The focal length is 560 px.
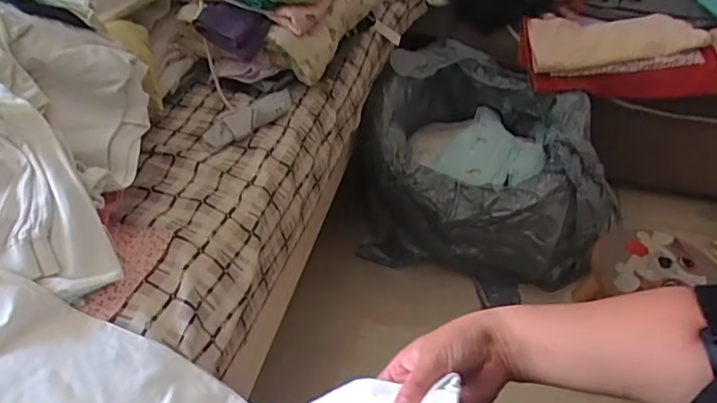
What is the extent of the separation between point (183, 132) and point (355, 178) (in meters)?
0.489

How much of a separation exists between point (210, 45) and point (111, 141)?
0.308 metres

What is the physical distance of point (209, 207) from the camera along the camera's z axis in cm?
74.1

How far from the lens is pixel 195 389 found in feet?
1.868

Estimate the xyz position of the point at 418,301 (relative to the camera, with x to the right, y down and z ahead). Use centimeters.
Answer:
(14.4, 24.1, 135.9)

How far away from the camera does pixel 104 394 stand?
1.760 feet

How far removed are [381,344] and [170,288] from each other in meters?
0.678

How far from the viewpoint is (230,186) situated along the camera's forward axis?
77.8 cm

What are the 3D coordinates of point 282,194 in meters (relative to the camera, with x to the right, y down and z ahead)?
(-0.111, -0.010, 0.824)

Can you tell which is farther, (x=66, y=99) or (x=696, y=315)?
(x=66, y=99)

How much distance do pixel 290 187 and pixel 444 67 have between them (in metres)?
0.728

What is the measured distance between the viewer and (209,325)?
0.638m

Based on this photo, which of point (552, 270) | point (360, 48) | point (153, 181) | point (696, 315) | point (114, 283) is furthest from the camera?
point (552, 270)

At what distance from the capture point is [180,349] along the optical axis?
602 mm

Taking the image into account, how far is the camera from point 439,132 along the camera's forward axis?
1.505m

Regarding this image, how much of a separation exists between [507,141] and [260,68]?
76.6 cm

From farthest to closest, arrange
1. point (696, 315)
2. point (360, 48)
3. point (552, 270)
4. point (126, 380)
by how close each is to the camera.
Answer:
1. point (552, 270)
2. point (360, 48)
3. point (126, 380)
4. point (696, 315)

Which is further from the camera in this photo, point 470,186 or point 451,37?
point 451,37

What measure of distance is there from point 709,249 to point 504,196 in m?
0.721

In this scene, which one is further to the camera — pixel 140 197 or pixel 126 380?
pixel 140 197

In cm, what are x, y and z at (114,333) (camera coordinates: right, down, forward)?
(-25.3, 13.7, 58.3)

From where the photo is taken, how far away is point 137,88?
0.749 meters

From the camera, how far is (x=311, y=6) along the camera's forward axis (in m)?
0.920
